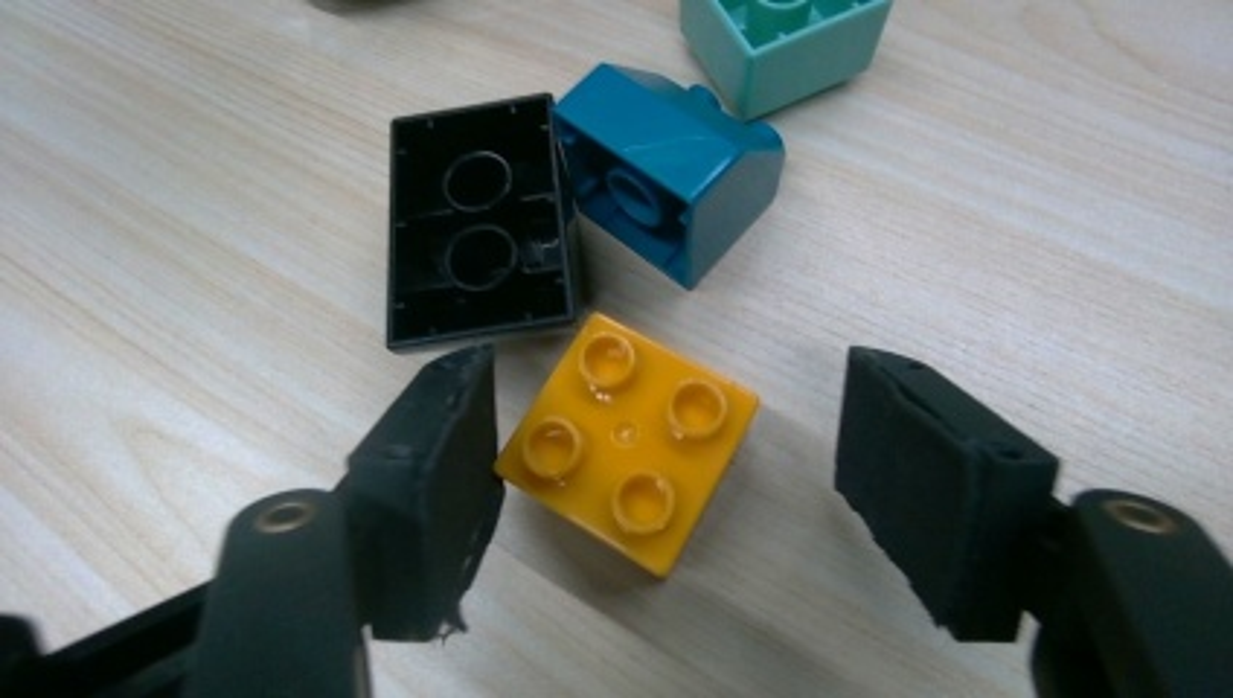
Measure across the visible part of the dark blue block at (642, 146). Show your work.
Physical size: about 4.1 cm
Edge pixels: (568, 92), (747, 222)
Size in pixels = sqrt((747 - 568)^2 + (222 - 92)^2) = 221 px
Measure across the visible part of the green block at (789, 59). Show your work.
Physical size: about 3.8 cm
Edge pixels: (696, 59), (870, 59)
Size in pixels = 870 - 696 = 174 px
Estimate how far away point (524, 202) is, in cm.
11.6
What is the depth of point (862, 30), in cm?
12.8
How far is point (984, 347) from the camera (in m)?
0.12
